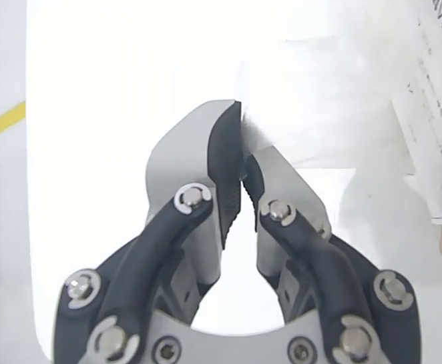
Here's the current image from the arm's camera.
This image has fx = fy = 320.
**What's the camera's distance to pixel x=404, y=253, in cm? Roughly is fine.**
21

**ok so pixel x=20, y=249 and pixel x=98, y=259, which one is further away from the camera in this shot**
pixel x=20, y=249

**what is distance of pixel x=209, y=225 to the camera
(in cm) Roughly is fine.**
9

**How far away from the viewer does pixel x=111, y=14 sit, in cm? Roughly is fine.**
37

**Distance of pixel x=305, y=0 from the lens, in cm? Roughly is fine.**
24

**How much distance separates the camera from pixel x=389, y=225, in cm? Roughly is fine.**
21

